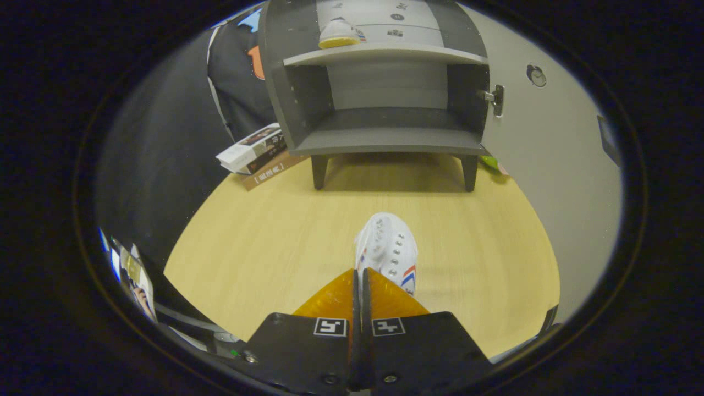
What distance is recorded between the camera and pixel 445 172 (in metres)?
0.374

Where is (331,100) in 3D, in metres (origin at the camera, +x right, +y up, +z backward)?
(-0.076, 0.340, -0.448)

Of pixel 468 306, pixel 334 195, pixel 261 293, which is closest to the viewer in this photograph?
pixel 468 306

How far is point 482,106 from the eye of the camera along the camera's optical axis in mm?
210

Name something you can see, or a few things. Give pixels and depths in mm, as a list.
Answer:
- cabinet (385,137): 281 mm

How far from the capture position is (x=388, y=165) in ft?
1.393

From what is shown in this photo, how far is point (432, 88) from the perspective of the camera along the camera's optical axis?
0.377 m

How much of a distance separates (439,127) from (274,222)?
0.394 metres

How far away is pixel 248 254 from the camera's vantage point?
26.3 cm

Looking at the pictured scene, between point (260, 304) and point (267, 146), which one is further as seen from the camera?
point (267, 146)

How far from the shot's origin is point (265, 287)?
0.211 m

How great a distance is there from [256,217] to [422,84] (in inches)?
23.24

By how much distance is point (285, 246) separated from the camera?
0.908 ft

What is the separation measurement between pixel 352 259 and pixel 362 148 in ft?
0.650

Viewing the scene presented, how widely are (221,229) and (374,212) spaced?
1.164 ft

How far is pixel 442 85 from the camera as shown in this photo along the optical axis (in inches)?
14.09

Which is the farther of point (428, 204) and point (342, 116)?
point (342, 116)

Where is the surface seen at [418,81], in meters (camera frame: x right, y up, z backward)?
(0.176, 0.388, -0.367)
